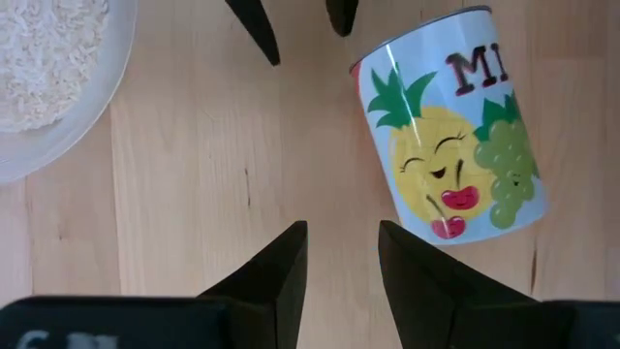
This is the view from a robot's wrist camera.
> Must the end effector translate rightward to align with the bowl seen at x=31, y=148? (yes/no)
No
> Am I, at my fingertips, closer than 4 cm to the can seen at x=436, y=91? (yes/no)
No
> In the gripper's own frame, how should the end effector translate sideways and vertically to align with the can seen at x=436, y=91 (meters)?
Right by 0.039 m; up by 0.045 m
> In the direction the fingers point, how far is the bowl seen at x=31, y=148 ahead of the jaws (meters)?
0.061 m
